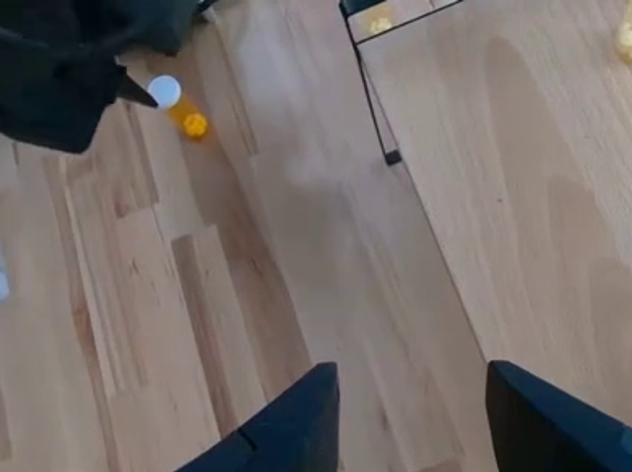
Looking at the image, are the gripper's fingertips to the left or to the right of the yellow-orange medicine bottle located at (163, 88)?
Right
robot gripper, avoid the yellow-orange medicine bottle: which vertical image direction?
Down
